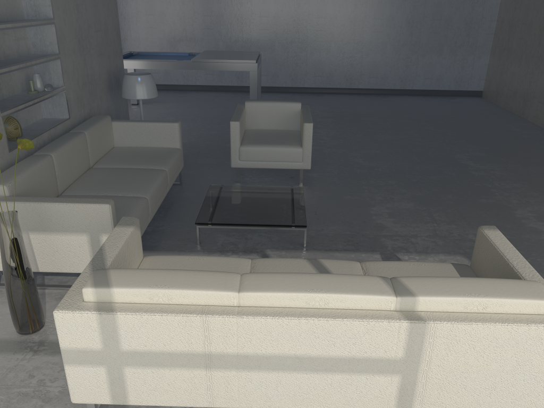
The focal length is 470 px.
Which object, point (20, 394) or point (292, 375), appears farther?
point (20, 394)

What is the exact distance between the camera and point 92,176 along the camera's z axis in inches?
138

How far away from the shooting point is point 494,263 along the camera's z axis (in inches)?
85.2

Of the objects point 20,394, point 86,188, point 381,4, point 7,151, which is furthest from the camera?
point 381,4

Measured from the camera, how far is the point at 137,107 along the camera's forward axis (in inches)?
294

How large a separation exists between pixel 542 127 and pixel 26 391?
6951 mm

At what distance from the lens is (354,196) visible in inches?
166

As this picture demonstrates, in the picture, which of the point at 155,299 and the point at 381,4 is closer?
the point at 155,299

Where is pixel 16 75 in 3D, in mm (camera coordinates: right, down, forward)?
(-1871, -944, 3453)

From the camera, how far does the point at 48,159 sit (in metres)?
3.05

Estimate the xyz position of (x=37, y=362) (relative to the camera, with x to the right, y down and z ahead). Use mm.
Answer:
(-1123, 758, 2260)

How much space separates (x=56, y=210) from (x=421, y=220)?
8.73 ft

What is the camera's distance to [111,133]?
4147mm

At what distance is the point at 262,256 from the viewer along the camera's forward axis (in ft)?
10.6

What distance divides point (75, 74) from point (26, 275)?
221 cm

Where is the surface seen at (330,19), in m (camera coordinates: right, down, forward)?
(1.02, -3.23, 8.23)

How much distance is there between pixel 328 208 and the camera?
3.97 metres

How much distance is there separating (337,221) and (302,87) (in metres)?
5.48

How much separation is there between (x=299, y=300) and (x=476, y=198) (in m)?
3.08

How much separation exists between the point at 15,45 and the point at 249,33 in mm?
5473

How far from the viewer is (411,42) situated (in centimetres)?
835

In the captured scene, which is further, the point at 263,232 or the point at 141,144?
the point at 141,144

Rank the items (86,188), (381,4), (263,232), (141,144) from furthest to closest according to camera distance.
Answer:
(381,4) → (141,144) → (263,232) → (86,188)
